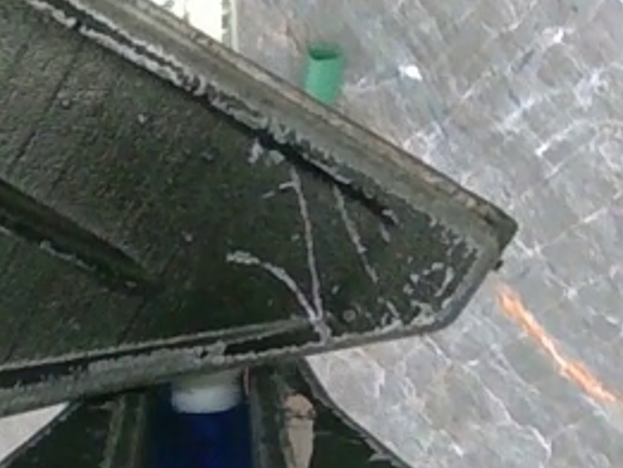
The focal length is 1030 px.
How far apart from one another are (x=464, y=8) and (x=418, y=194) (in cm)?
21.0

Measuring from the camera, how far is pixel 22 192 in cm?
10.4

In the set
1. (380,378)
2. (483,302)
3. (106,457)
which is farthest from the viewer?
(380,378)

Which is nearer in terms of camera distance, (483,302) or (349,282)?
(349,282)

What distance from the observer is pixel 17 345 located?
0.353 feet

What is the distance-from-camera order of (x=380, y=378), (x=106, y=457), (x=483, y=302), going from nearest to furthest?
(x=106, y=457)
(x=483, y=302)
(x=380, y=378)

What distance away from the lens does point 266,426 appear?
0.101m

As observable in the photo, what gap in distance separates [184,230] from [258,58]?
0.763 feet

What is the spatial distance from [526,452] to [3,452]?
23.8 centimetres

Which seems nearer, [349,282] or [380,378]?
[349,282]

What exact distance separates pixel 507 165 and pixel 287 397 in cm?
22.8

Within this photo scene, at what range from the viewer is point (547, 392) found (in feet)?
1.187

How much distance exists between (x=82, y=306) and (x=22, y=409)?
1.3 cm

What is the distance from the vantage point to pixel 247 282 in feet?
0.353

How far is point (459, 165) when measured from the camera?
1.083 ft

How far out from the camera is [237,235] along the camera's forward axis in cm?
10.6

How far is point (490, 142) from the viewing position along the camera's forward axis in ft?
1.058

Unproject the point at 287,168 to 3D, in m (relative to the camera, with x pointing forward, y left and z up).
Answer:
(0.104, 0.003, 0.007)

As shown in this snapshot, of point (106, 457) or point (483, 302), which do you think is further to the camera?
point (483, 302)

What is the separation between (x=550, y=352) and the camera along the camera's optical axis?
0.353m

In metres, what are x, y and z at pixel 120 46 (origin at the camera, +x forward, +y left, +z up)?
(0.095, 0.018, 0.018)

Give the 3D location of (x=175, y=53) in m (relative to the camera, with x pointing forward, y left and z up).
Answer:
(0.097, 0.013, 0.017)
